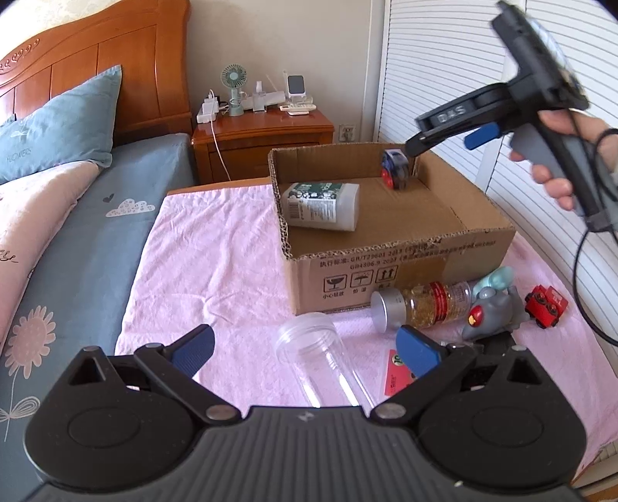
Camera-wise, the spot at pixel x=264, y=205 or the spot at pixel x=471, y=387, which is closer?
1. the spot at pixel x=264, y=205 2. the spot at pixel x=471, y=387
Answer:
2. the spot at pixel x=471, y=387
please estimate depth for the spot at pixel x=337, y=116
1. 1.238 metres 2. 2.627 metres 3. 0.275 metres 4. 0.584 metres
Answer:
1. 1.238 metres
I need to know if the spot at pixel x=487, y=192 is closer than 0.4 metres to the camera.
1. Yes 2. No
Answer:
2. No
